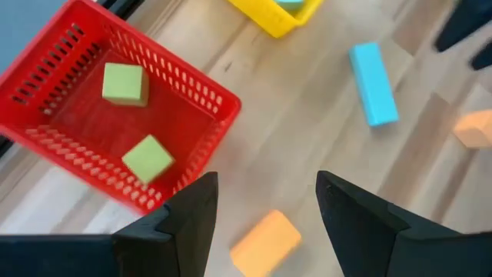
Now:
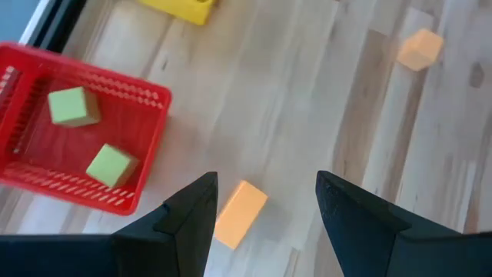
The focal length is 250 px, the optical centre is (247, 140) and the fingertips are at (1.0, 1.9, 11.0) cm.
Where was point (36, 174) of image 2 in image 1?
[62, 143]
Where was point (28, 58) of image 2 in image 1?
[98, 19]
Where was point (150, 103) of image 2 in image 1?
[205, 104]
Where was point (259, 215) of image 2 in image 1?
[288, 255]
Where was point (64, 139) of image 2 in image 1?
[103, 115]
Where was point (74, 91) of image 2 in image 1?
[134, 68]
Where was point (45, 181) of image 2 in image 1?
[69, 153]
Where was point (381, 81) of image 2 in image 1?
[433, 148]
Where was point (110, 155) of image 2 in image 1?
[152, 148]
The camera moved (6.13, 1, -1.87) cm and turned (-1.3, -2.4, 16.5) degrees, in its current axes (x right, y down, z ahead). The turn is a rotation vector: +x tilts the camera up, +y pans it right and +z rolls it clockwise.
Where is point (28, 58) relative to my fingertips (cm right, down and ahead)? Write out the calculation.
In image 1: (98, 19)
Lens distortion: small
Corrected for the turn = (98, 19) rotated by (1.3, 2.4, -16.5) degrees = (82, 61)
Parallax in x = 82 - 28 = 54 px
Pixels from centre = 82 - 247 = -165 px
Depth = (focal length * move right - pixels from centre * move ahead) / parallax = (250 * 6.13 - (-165) * (-1.87)) / 54 = (1532.5 - 308.55) / 54 = 1223.95 / 54 = 22.7 cm
Right of the camera ~ -20.2 cm
Down from the camera ~ -7.6 cm
From the fingertips = (right, down, depth) - fingertips = (-20.2, -7.6, 22.7) - (1.0, 1.9, 11.0) = (-21.2, -9.5, 11.7) cm
Between the fingers? no
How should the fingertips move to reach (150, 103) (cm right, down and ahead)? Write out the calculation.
In image 1: (205, 104)
Lens distortion: small
Corrected for the turn = (205, 104) rotated by (1.3, 2.4, -16.5) degrees = (206, 110)
Parallax in x = 206 - 150 = 56 px
Pixels from centre = 206 - 247 = -41 px
Depth = (focal length * move right - pixels from centre * move ahead) / parallax = (250 * 6.13 - (-41) * (-1.87)) / 56 = (1532.5 - 76.67) / 56 = 1455.83 / 56 = 26.0 cm
Right of the camera ~ -10.2 cm
Down from the camera ~ -3.9 cm
From the fingertips = (right, down, depth) - fingertips = (-10.2, -3.9, 26.0) - (1.0, 1.9, 11.0) = (-11.2, -5.8, 15.0) cm
Between the fingers? no
